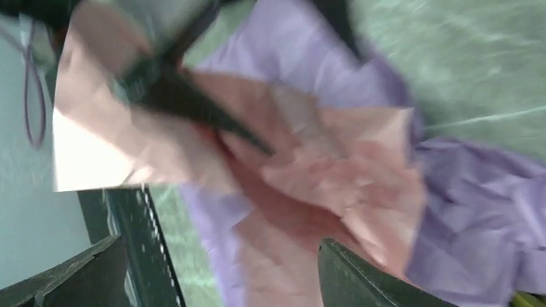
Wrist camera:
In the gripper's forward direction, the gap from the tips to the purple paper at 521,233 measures 5.7 centimetres.
